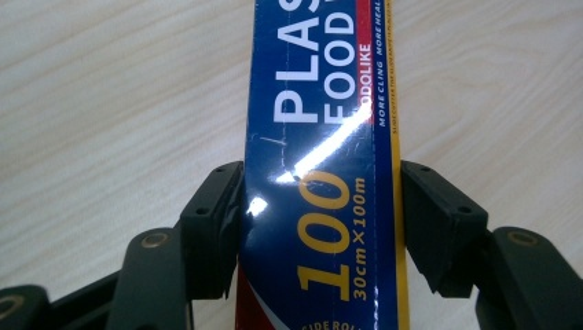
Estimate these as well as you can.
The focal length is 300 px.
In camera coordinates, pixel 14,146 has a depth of 0.131 metres.
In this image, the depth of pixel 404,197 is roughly 0.082 metres.
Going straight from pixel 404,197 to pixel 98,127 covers 0.135 metres.
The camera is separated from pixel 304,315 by 0.071 metres.
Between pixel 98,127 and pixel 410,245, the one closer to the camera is pixel 410,245.
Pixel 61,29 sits 0.143 metres from the camera.
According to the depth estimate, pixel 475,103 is 0.165 metres from the camera.
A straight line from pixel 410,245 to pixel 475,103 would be 0.123 metres long.
